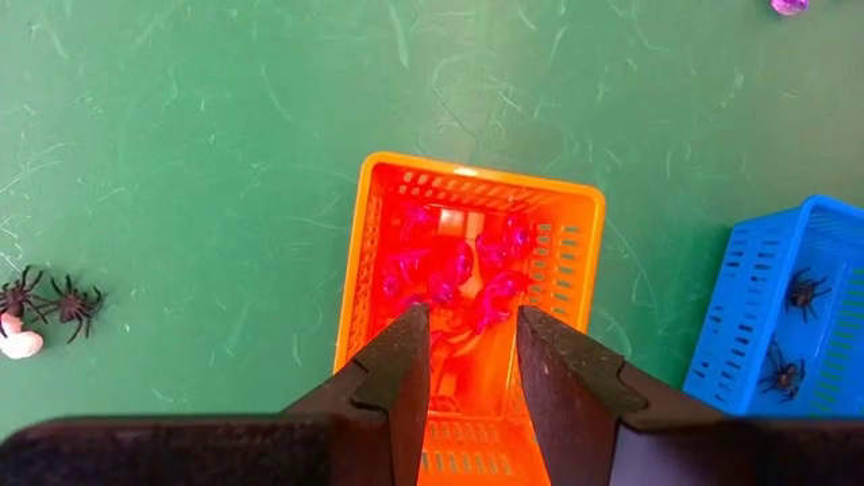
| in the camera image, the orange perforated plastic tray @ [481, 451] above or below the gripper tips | below |
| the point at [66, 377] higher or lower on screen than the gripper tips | lower |
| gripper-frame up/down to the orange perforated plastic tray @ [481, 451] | 12.5 cm down |
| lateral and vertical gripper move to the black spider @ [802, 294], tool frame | 22.8 cm right / 7.0 cm down |
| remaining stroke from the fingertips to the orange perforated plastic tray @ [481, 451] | 8.3 cm |
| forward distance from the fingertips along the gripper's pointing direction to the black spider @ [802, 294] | 15.8 cm |
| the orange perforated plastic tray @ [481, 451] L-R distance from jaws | 1.4 cm right |
